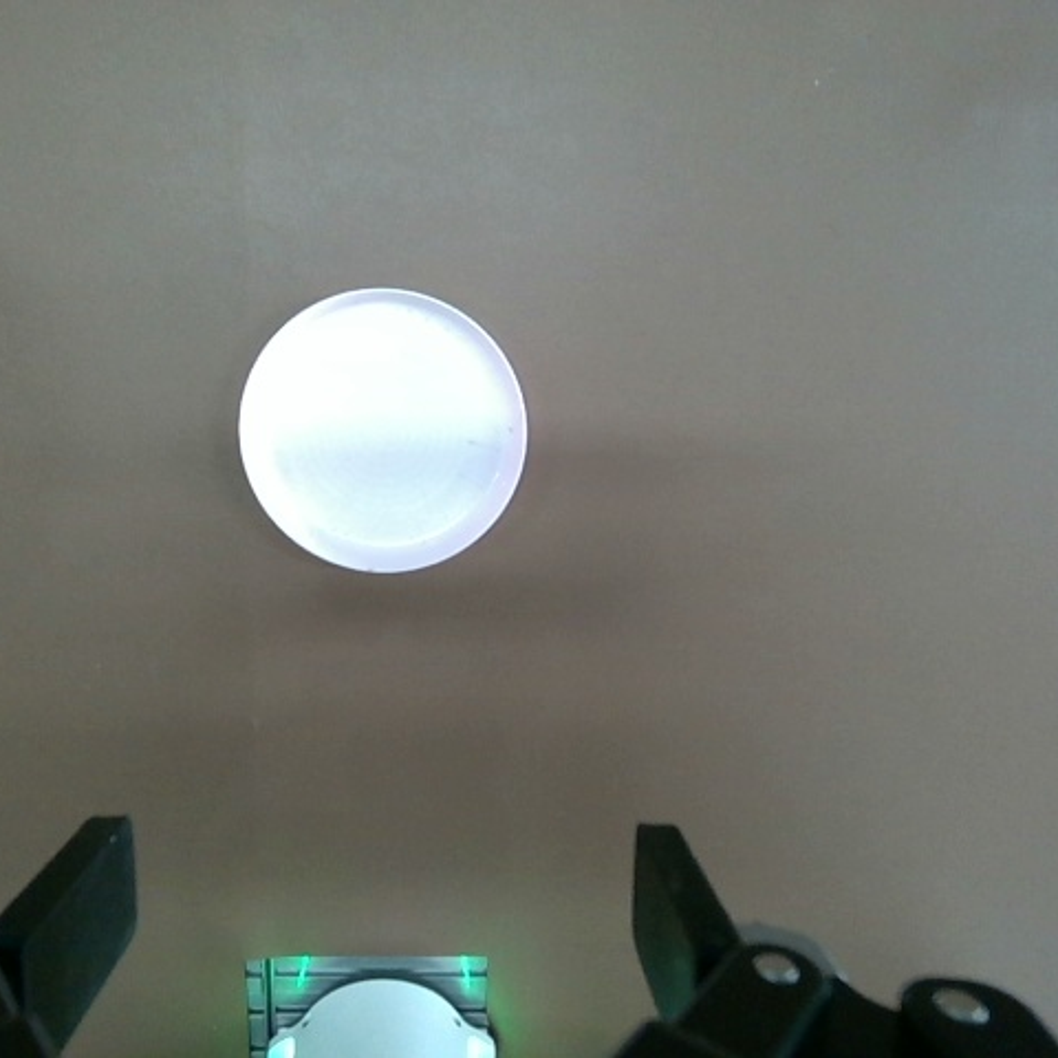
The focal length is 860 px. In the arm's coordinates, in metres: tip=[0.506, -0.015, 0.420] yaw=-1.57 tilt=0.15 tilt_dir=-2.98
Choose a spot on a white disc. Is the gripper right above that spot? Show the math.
White disc: at (382, 428)
Spot straight below the gripper: (410, 460)
Gap right in the image ≈ -0.018 m
Gap up in the image ≈ 0.021 m
Image right, in the arm's axes = (cos(yaw), sin(yaw)) = (cos(-1.57), sin(-1.57)) = (0.001, -1.000)
Image up, in the arm's axes = (-sin(yaw), cos(yaw)) = (1.000, 0.001)
Move = gap right · image right + gap up · image up = -0.018 · (0.001, -1.000) + 0.021 · (1.000, 0.001) = (0.021, 0.018) m
Target = tip + move = (0.506, -0.015) + (0.021, 0.018) = (0.527, 0.003) m
Distance to move = √(0.021² + 0.018²) = 0.028 m
Lined up (within 0.02 m)? 0.028 ≥ 0.02, so no
